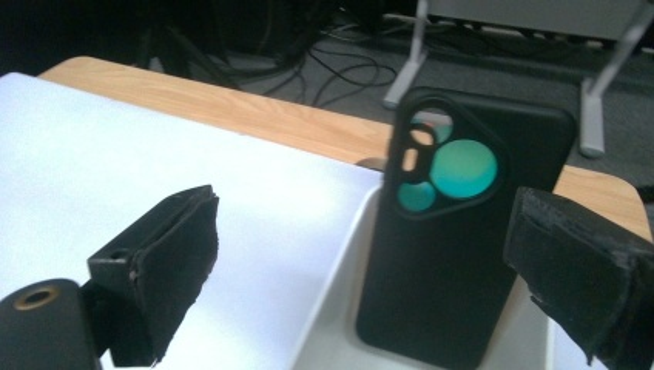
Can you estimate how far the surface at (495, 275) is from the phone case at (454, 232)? ~3.3 centimeters
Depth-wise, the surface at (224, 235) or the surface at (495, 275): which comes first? the surface at (495, 275)
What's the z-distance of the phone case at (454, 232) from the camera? ~17.2 centimeters
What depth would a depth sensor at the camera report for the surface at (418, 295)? ~19.1 centimeters
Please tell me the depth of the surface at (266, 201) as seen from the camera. ~31.2 centimeters
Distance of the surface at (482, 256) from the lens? ~17.3 centimeters
